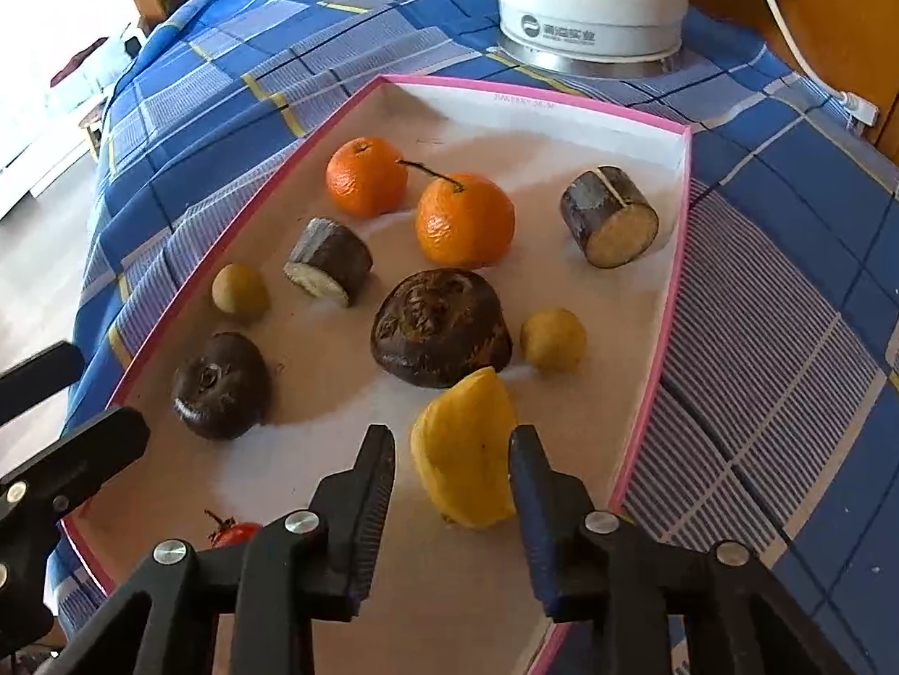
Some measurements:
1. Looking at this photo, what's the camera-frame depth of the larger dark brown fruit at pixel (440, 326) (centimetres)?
About 15.0 centimetres.
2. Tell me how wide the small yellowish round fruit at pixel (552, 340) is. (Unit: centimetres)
About 2.5 centimetres.
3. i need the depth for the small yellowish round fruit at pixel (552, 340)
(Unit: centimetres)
About 15.4 centimetres.
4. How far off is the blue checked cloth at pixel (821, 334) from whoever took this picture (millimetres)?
About 156 millimetres.
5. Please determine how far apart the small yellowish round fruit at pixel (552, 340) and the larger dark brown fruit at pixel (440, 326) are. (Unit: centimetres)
About 4.0 centimetres.
